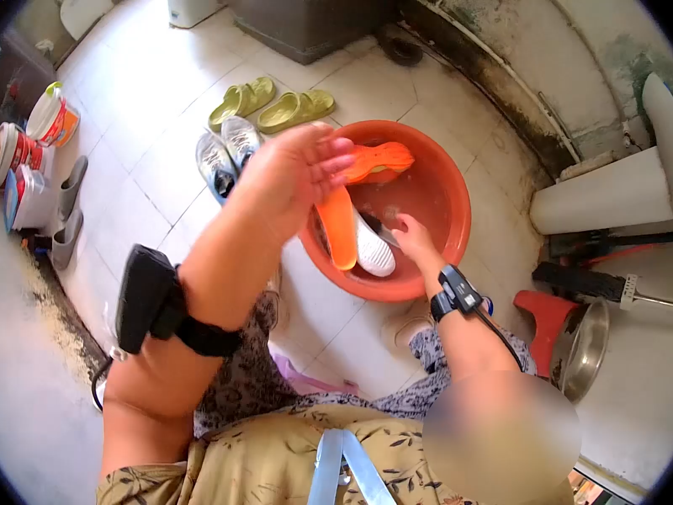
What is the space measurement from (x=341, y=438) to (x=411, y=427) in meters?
0.071

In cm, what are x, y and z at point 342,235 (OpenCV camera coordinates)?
(1.5, -4.2, 63.1)

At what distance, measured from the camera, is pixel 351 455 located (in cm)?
18.0

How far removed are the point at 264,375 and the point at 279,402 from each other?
0.190 feet

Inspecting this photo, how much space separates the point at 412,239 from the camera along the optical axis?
0.455 meters

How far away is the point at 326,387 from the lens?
678mm

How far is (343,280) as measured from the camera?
1.934 feet

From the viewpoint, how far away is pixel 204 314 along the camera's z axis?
0.524ft

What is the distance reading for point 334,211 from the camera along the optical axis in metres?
0.627

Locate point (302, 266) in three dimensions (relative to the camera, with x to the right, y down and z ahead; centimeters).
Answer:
(-9.8, 4.1, 73.9)

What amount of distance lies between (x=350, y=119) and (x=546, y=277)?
105.6 cm

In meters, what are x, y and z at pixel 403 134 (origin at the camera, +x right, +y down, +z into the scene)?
(0.182, -0.322, 0.638)

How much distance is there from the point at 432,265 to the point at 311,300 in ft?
1.395

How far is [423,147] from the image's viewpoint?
0.640m

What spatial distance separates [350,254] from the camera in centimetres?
63.7

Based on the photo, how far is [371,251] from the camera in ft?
2.092

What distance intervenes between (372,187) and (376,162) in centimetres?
7.2

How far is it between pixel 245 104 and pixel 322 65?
1.099 feet
